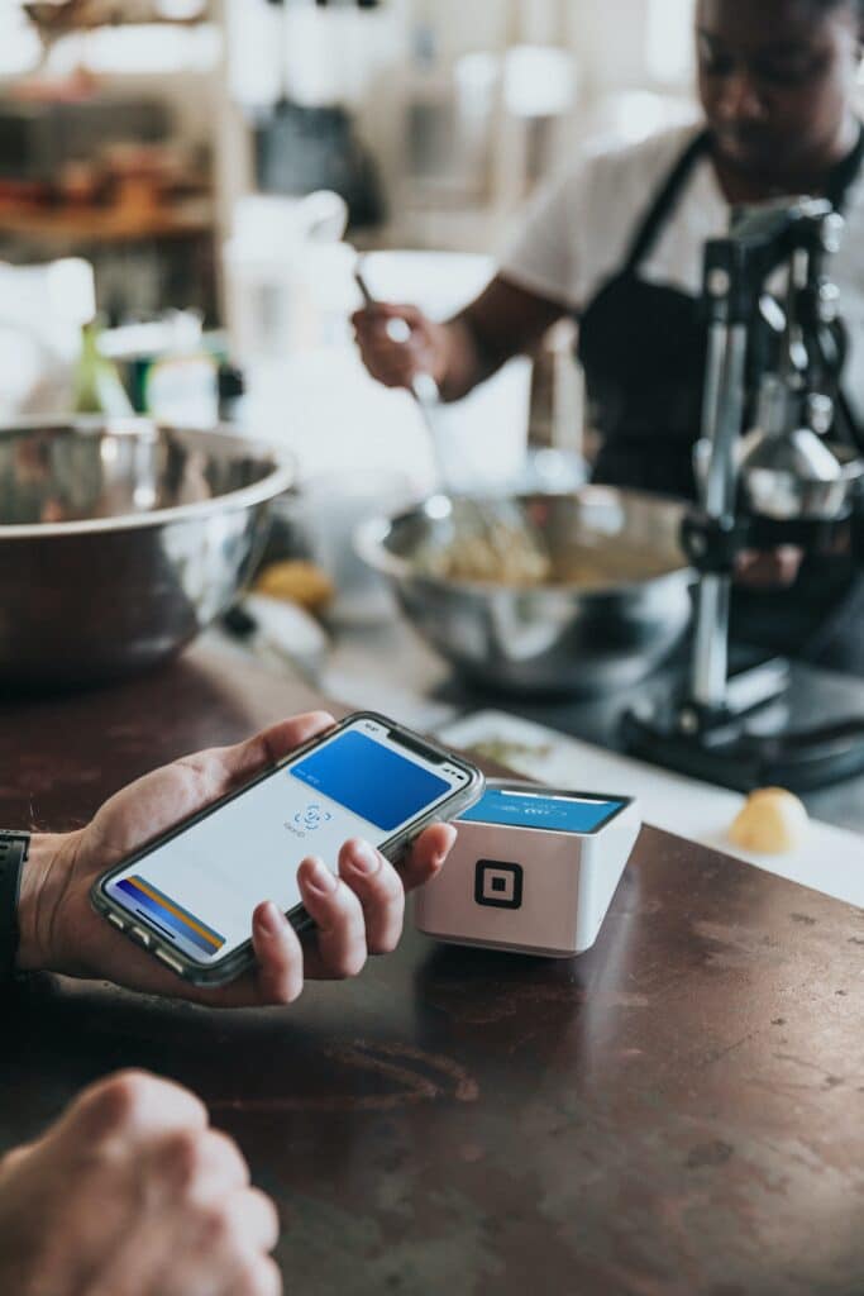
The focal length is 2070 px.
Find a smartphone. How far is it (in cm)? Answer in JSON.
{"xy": [273, 841], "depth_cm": 73.2}
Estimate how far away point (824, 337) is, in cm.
99.1
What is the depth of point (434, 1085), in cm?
69.6
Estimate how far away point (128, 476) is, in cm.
107.2
